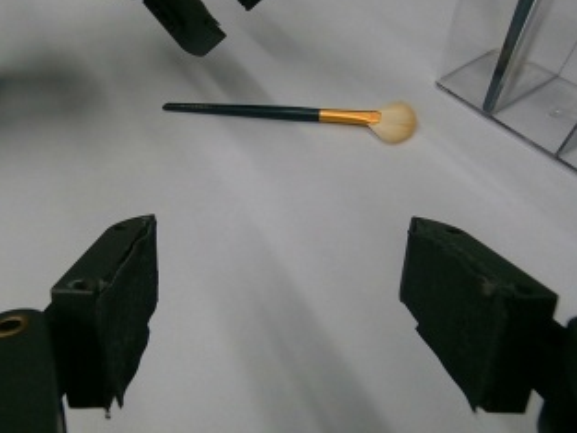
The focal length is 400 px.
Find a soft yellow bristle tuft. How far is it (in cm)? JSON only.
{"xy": [395, 129], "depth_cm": 22.8}
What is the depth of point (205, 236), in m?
0.21
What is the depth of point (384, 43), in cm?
28.6
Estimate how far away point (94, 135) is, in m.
0.28
